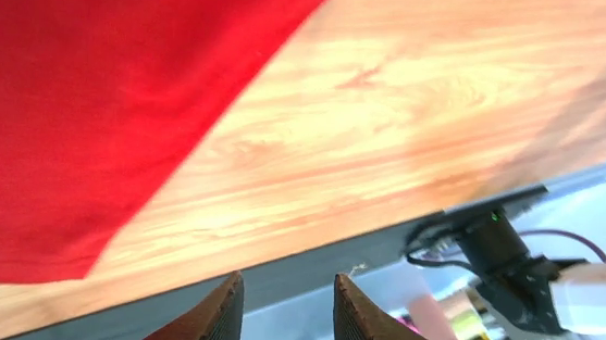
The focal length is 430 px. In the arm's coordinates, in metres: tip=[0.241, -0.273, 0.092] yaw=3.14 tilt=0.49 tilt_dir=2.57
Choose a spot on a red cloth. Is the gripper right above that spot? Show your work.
Red cloth: pixel (85, 71)
Going straight down, the gripper lands at: (211, 114)
Offset right in the picture ≈ -0.037 m
Offset up in the picture ≈ 0.038 m
Picture right, in the arm's axes = (cos(yaw), sin(yaw)) = (cos(3.14), sin(3.14)) = (-1.000, 0.002)
Picture up, in the arm's axes = (-sin(yaw), cos(yaw)) = (-0.002, -1.000)
Move = offset right * picture right + offset up * picture up = -0.037 * (-1.000, 0.002) + 0.038 * (-0.002, -1.000) = (0.037, -0.038) m
Target = tip + move = (0.241, -0.273) + (0.037, -0.038) = (0.278, -0.311) m
Length of the move = sqrt(0.037^2 + (-0.038)^2) = 0.053 m
Lined up (within 0.02 m)? 0.053 >= 0.02, so no
